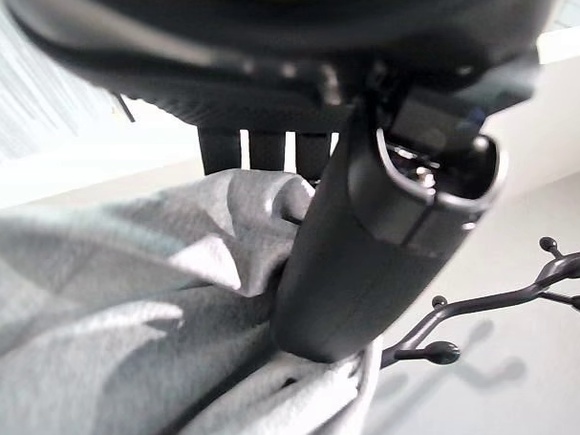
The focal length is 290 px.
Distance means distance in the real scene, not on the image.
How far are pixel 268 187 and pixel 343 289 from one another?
4.0cm

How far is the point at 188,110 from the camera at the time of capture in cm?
7.5

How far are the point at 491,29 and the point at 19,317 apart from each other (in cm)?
13.4

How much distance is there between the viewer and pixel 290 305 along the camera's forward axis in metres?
0.078

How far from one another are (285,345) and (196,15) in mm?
79

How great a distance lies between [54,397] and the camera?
77mm

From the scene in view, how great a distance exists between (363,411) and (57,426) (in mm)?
81

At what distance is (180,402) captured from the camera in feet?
0.267

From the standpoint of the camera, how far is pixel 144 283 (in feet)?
0.310

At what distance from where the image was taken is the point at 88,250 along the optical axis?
9.8 centimetres

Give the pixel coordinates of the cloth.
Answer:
[124, 310]

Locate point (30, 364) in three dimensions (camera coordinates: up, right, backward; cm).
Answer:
(-4.0, -7.0, -7.9)

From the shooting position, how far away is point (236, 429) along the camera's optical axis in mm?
74

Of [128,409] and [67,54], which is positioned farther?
[128,409]

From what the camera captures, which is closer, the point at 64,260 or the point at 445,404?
the point at 64,260

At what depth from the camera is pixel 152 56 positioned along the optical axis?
52 mm

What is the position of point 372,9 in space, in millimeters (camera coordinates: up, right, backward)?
(31, 12, -43)

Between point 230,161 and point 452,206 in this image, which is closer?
point 452,206
